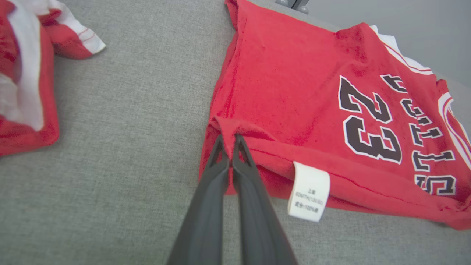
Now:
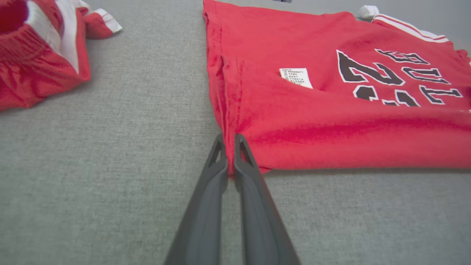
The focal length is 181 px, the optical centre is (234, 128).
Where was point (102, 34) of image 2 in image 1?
[77, 56]
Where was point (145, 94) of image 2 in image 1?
[127, 160]
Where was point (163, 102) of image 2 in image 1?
[149, 175]
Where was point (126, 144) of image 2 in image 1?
[101, 234]
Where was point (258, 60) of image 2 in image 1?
[266, 120]
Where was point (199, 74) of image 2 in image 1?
[196, 134]
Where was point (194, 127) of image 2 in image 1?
[183, 213]
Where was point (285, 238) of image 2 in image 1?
on the gripper
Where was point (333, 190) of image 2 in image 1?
out of view
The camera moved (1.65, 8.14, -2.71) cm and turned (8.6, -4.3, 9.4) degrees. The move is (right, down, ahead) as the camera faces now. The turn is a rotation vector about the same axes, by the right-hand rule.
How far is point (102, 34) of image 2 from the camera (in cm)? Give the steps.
In image 1: (77, 56)
Lens distortion: too large to triangulate
Depth ≈ 18.2 cm
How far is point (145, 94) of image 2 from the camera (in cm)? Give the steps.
In image 1: (127, 160)
Lens distortion: small
With the camera's turn undone = (127, 160) rotated by (-8.6, 4.3, -9.4) degrees = (149, 203)
Shift in y = 203 − 94 = 109 px
Pixels from centre = 203 − 128 = 75 px
Depth = (focal length × move down − pixels from centre × move ahead) ÷ shift = (181 × 8.14 − 75 × (-2.71)) ÷ 109 = (1473.34 − (-203.25)) ÷ 109 = 1676.59 ÷ 109 = 15.4 cm
